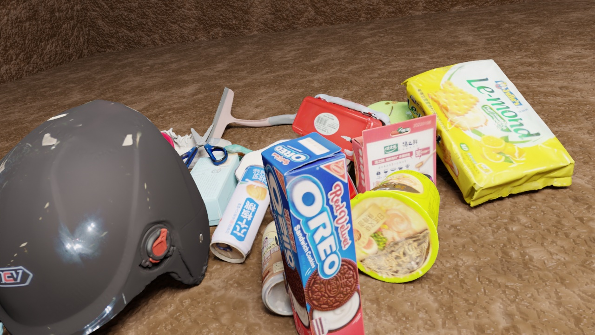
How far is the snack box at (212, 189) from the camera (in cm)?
71.6
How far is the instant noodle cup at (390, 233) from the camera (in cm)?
51.9
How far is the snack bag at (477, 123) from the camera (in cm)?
64.1
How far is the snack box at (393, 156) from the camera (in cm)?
62.7
